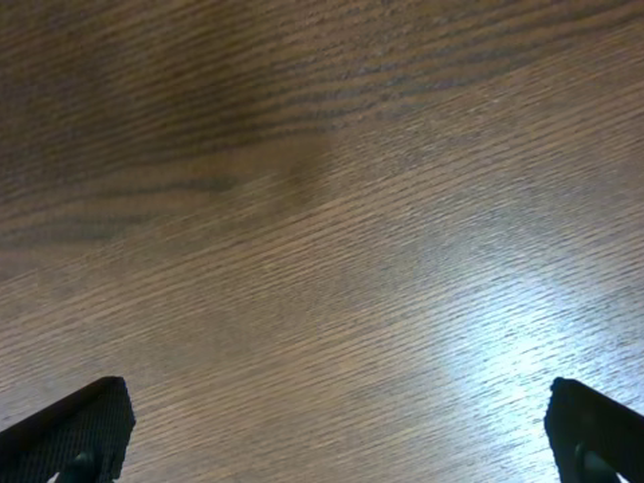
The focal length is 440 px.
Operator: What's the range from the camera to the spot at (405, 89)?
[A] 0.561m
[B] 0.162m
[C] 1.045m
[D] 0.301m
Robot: [B] 0.162m
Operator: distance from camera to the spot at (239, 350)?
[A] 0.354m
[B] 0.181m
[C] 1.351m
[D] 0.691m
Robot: [B] 0.181m
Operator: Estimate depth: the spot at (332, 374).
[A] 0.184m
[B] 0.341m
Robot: [A] 0.184m
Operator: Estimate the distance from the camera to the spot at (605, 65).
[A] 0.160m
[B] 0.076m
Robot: [A] 0.160m
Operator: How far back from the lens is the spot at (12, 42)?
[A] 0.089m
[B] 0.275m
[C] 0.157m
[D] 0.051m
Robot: [C] 0.157m
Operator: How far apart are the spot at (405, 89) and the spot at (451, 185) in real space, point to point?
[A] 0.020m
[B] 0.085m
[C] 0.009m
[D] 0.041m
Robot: [D] 0.041m
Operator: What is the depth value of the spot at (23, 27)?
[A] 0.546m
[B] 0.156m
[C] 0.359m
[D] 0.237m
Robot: [B] 0.156m
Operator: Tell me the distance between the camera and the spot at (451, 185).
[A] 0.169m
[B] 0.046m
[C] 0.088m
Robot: [A] 0.169m
